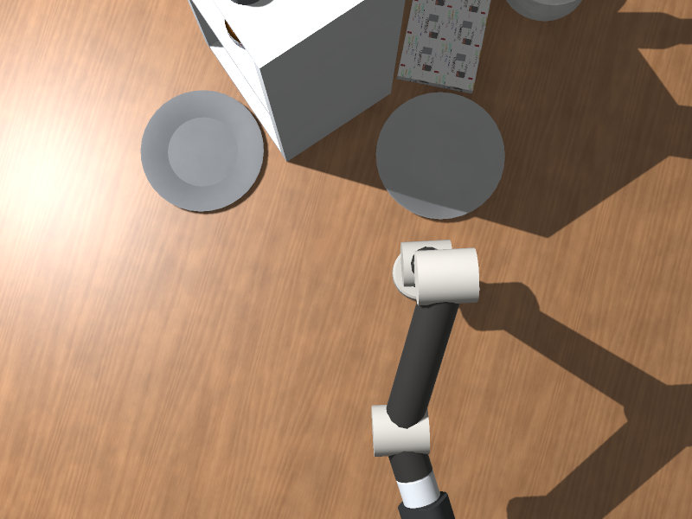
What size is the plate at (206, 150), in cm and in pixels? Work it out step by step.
Actual span ≈ 22.2 cm
Edge pixels: (141, 150), (263, 150)
Span in pixels = 263 - 141 = 122 px
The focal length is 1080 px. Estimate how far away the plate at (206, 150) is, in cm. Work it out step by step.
Depth = focal length · actual span / span in pixels = 1080 · 22.2 / 122 = 196.5 cm
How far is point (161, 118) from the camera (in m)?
1.964
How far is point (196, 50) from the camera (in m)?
1.990
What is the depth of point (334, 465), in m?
1.912
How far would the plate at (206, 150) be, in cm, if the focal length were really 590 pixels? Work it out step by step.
Depth = focal length · actual span / span in pixels = 590 · 22.2 / 122 = 107.4 cm
